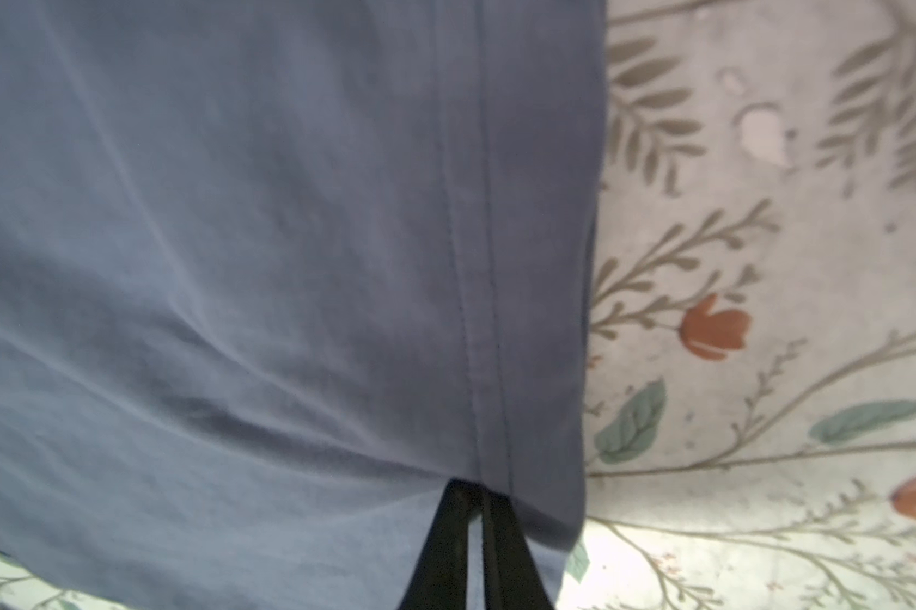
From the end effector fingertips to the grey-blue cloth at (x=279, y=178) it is 3.3 inches.
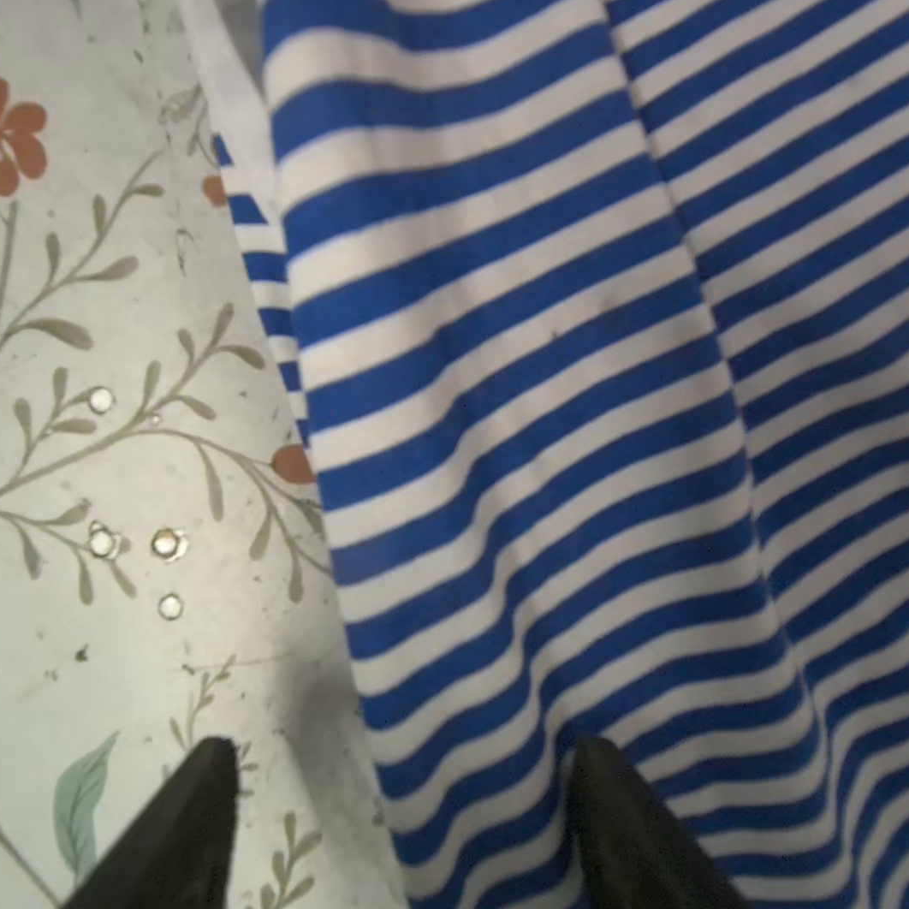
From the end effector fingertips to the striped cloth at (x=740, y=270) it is 4.1 inches.
